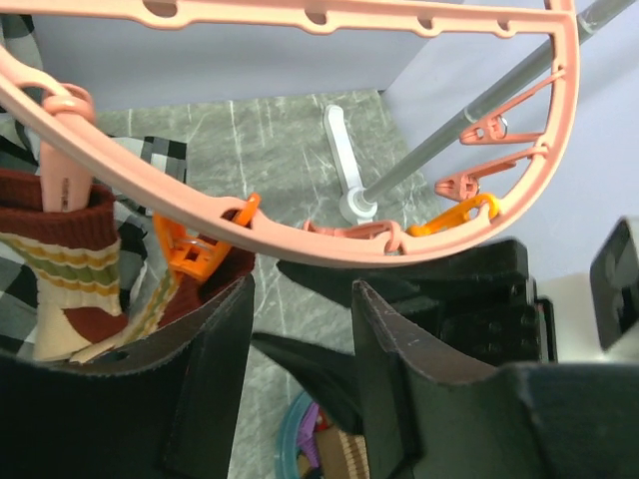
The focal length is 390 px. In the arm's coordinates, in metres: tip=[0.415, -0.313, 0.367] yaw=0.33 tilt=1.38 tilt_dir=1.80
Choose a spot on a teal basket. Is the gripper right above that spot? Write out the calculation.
Teal basket: pixel (287, 436)
Going straight down, the gripper lands at: (163, 385)
Error right in the picture ≈ 0.115 m
Error up in the picture ≈ -0.048 m
Picture right, in the arm's axes = (cos(yaw), sin(yaw)) = (cos(0.33), sin(0.33)) = (0.946, 0.324)
Picture up, in the arm's axes = (-sin(yaw), cos(yaw)) = (-0.324, 0.946)
Move = error right * picture right + error up * picture up = 0.115 * (0.946, 0.324) + (-0.048) * (-0.324, 0.946) = (0.124, -0.008) m
Goal = tip + move = (0.415, -0.313) + (0.124, -0.008) = (0.539, -0.321) m
Distance to move = sqrt(0.124^2 + (-0.008)^2) = 0.124 m
Lined up (within 0.02 m)? 0.124 >= 0.02, so no
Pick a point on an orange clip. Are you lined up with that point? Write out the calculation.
Orange clip: pixel (457, 215)
Going straight down, the gripper lands at: (163, 385)
Error right in the picture ≈ 0.077 m
Error up in the picture ≈ 0.049 m
Picture right, in the arm's axes = (cos(yaw), sin(yaw)) = (cos(0.33), sin(0.33)) = (0.946, 0.324)
Picture up, in the arm's axes = (-sin(yaw), cos(yaw)) = (-0.324, 0.946)
Move = error right * picture right + error up * picture up = 0.077 * (0.946, 0.324) + 0.049 * (-0.324, 0.946) = (0.057, 0.071) m
Goal = tip + move = (0.415, -0.313) + (0.057, 0.071) = (0.472, -0.242) m
Distance to move = sqrt(0.057^2 + 0.071^2) = 0.091 m
Lined up (within 0.02 m)? 0.091 >= 0.02, so no
